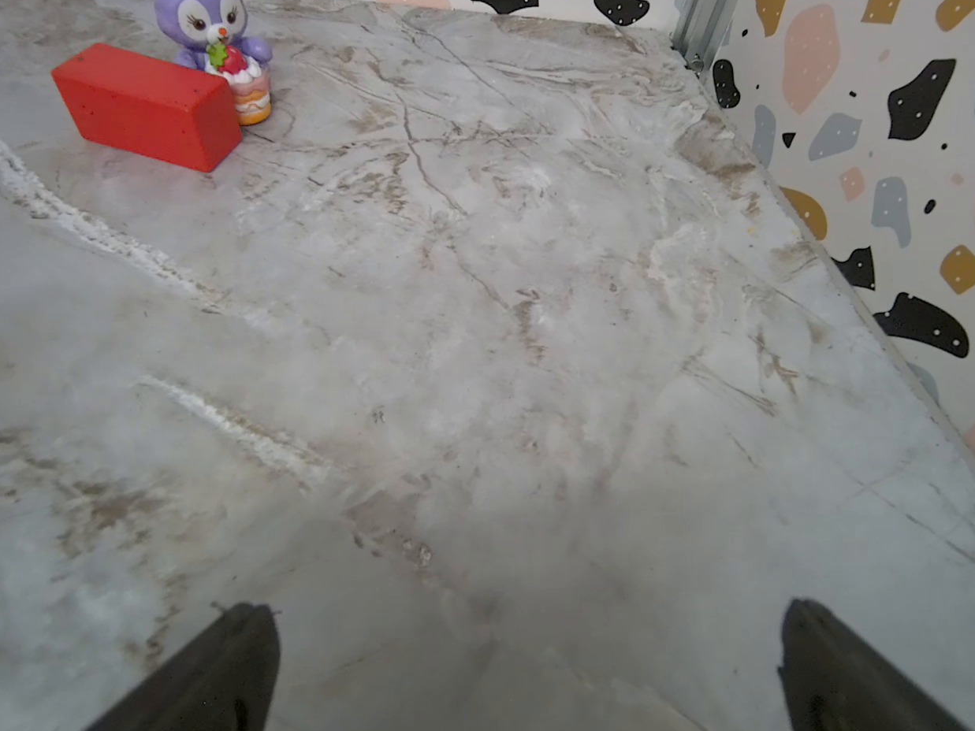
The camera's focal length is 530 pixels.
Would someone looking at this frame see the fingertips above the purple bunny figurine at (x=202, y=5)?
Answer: No
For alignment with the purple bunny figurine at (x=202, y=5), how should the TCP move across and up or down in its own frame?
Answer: Left 5.7 inches; up 4.0 inches
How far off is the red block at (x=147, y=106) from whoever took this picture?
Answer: 8.4 inches
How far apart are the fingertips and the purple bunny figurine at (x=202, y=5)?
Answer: 10.5 inches
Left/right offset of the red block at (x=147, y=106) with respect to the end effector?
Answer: Left 6.1 inches
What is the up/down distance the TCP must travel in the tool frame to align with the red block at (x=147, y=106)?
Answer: Up 2.6 inches
